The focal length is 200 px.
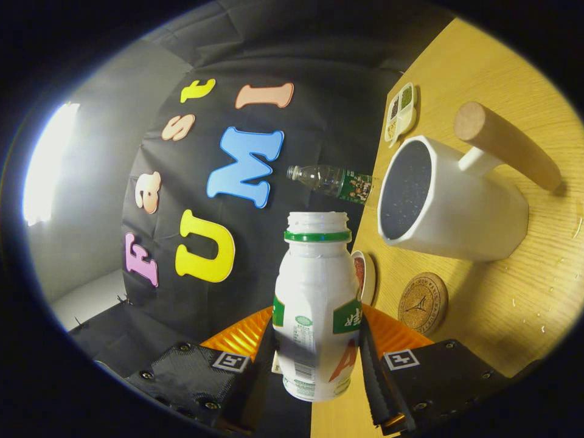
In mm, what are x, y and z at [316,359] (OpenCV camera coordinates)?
(10, 92, 86)

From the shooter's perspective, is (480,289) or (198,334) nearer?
(480,289)

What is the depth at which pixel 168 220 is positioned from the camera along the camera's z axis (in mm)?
832

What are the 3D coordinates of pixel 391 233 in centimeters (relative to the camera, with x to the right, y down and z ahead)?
(6.4, 1.0, 11.8)

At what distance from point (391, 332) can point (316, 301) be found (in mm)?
49

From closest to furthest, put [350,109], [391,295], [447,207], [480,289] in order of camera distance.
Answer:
[447,207]
[480,289]
[391,295]
[350,109]

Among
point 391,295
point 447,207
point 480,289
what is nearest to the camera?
point 447,207

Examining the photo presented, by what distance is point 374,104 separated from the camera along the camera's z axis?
70.3 cm

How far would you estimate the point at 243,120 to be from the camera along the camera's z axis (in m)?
0.786

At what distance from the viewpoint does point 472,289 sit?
0.116 meters

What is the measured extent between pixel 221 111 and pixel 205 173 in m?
0.374

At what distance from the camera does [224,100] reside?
2.640ft

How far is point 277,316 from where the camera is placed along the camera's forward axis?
0.335ft

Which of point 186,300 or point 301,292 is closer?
point 301,292

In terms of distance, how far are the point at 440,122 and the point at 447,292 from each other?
0.331 meters

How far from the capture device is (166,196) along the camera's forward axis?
0.837 meters

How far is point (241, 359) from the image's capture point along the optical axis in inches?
2.47

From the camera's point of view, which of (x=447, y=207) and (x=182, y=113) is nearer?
(x=447, y=207)

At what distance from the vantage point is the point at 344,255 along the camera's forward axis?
3.93 inches

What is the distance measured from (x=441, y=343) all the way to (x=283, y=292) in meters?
0.087

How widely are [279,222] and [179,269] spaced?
0.564 meters

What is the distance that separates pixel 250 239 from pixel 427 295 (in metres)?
0.674

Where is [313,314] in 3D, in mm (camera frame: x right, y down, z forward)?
(9, 55, 89)
